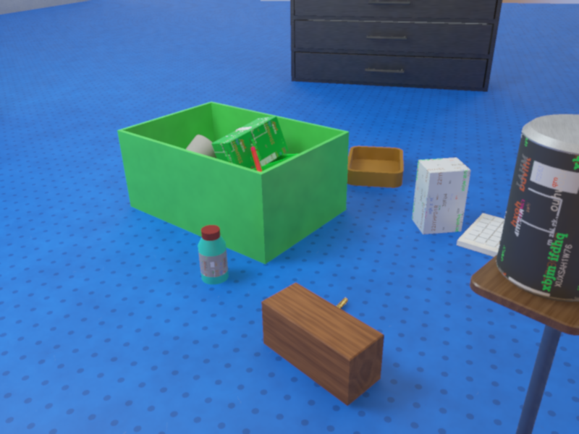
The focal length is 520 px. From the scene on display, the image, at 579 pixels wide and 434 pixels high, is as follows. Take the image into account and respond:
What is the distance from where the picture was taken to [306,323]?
0.643 m

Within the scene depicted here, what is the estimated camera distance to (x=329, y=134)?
3.362 ft

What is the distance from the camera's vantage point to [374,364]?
63.3cm

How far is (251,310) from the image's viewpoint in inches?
31.01

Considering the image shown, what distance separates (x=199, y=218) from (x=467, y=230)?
1.648 ft

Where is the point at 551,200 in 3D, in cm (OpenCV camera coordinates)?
(16.3, -1.0, 32.2)

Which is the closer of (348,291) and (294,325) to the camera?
(294,325)

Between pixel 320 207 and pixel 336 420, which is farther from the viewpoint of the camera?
pixel 320 207

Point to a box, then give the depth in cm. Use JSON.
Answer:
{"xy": [440, 195], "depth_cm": 94.9}

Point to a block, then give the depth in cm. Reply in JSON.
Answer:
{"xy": [323, 341], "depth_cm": 61.4}

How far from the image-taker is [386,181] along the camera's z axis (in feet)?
3.834

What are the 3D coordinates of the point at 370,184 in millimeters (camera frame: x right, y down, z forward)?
(184, -73, 1180)

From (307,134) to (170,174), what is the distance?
0.950ft

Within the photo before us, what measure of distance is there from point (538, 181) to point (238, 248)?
0.661m

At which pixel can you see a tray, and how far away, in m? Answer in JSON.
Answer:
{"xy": [377, 163], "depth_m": 1.295}

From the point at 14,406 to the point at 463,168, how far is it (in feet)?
2.582

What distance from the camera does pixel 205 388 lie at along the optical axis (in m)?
0.651

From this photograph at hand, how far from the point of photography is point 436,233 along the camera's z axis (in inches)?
38.84

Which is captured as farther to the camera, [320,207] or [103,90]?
[103,90]

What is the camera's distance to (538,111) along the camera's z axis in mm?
1677
